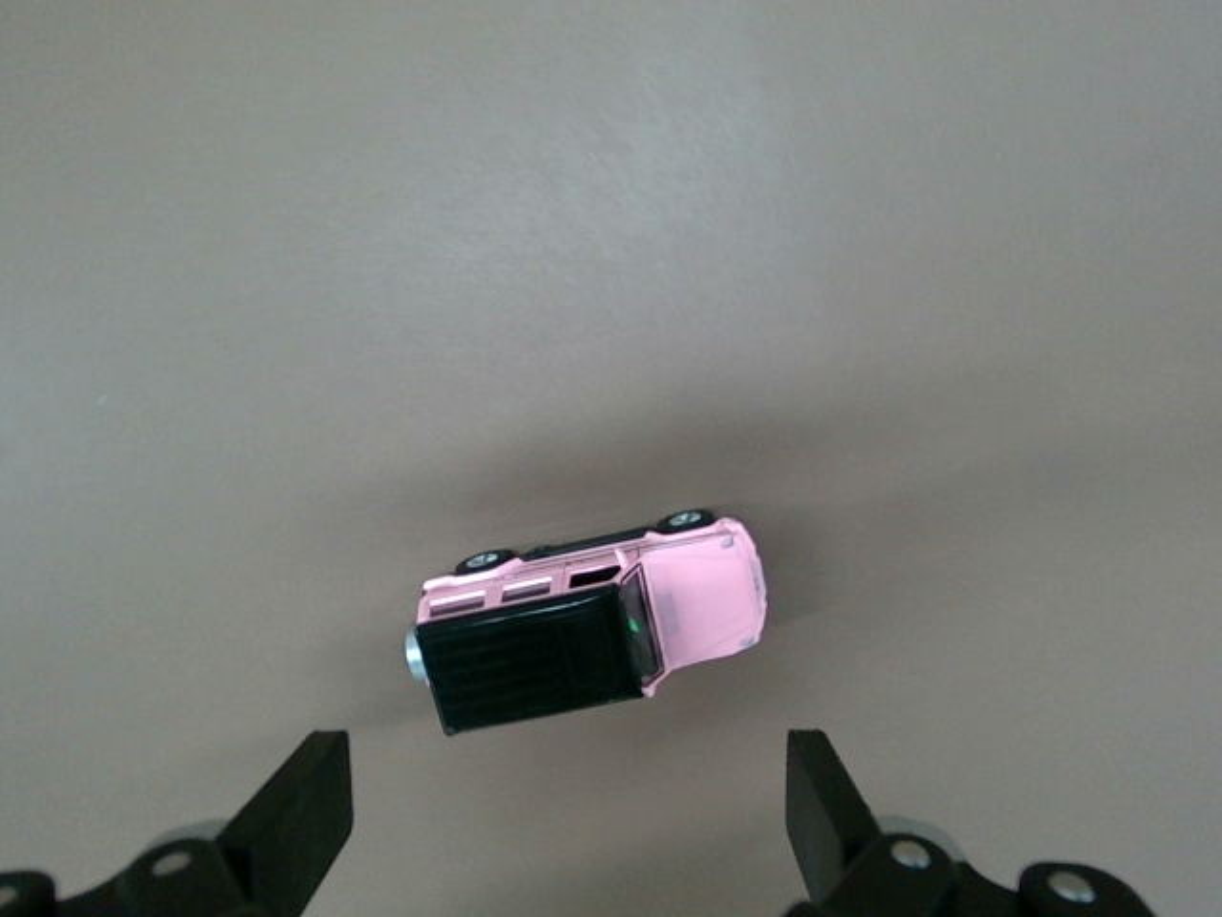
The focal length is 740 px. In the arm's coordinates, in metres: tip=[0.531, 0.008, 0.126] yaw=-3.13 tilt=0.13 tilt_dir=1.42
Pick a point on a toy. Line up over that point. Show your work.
Toy: at (592, 631)
Spot straight below the gripper: (589, 611)
Gap right in the image ≈ 0.001 m
Gap up in the image ≈ -0.007 m
Image right, in the arm's axes = (cos(yaw), sin(yaw)) = (cos(-3.13), sin(-3.13)) = (-1.000, -0.012)
Image up, in the arm's axes = (-sin(yaw), cos(yaw)) = (0.012, -1.000)
Move = gap right × image right + gap up × image up = 0.001 × (-1.000, -0.012) + (-0.007) × (0.012, -1.000) = (-0.001, 0.007) m
Target = tip + move = (0.531, 0.008) + (-0.001, 0.007) = (0.530, 0.015) m
Distance to move = √((-0.001)² + 0.007²) = 0.007 m
Lined up to begin with (within 0.02 m)? 0.007 < 0.02, so yes
